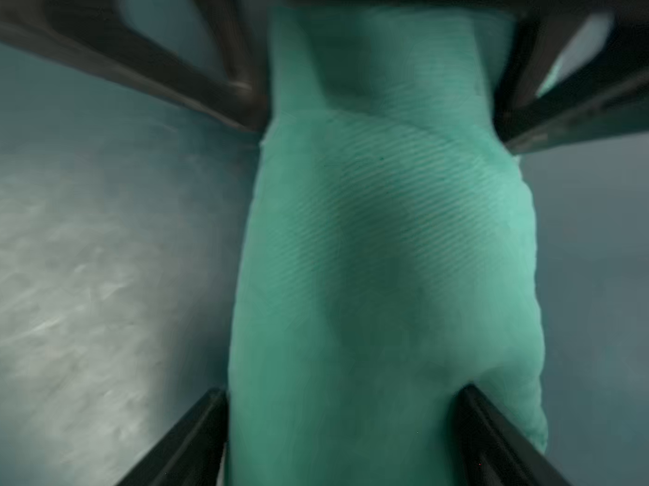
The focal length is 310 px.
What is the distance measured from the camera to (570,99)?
0.231 ft

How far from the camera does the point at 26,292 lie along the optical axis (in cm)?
11.2

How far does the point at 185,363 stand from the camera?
5.07 inches

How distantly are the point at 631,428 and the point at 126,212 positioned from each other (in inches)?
14.14

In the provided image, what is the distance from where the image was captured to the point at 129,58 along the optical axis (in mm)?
66

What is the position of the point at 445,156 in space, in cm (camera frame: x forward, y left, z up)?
(8.4, -3.3, 2.2)

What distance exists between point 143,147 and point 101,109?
0.75 inches

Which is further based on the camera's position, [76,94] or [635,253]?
[635,253]

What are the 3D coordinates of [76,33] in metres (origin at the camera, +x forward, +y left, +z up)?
(0.057, 0.045, 0.036)

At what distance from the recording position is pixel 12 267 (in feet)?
0.363

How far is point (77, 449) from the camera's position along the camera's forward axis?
0.116 m

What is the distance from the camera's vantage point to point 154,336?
0.125m

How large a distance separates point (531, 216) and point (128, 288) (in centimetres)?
14.7

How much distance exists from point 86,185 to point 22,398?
7.3 centimetres

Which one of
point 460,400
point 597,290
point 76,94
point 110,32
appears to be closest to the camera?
point 110,32

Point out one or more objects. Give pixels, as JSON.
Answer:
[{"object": "pants", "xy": [386, 273]}]

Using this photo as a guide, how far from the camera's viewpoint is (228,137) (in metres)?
0.137

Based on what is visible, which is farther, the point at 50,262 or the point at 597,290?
the point at 597,290
